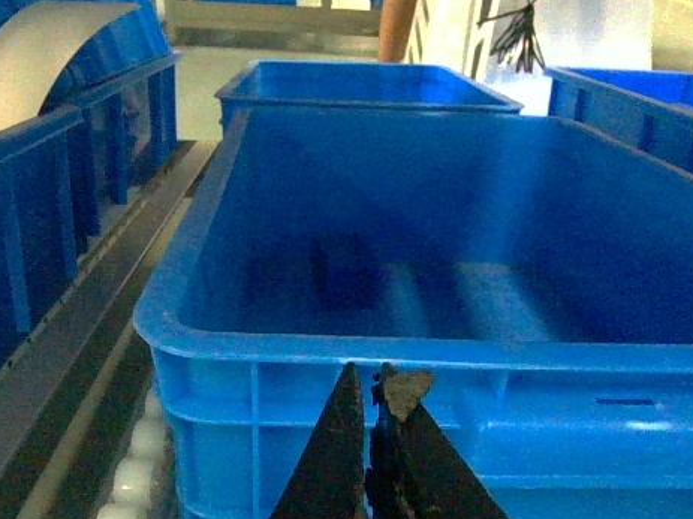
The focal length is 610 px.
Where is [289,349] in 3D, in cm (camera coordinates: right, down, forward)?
(-1.8, 2.8, 18.6)

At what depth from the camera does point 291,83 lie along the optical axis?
100.0 cm

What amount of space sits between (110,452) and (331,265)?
0.752 ft

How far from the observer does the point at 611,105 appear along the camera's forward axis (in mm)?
815

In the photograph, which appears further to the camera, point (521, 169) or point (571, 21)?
point (571, 21)

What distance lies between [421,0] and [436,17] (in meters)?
0.118

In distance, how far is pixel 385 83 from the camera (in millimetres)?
1008

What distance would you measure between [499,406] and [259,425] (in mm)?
77

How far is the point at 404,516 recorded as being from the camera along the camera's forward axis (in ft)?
0.241

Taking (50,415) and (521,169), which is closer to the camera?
(50,415)

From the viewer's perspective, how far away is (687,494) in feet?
0.745

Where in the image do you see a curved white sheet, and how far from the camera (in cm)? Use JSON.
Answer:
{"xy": [21, 66], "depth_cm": 50.0}

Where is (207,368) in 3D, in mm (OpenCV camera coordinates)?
(-44, 35, 191)

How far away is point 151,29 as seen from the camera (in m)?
0.887

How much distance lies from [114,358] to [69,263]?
0.123 metres

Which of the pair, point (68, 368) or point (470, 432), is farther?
point (68, 368)

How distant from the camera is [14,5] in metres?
0.561

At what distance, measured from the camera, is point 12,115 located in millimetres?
486
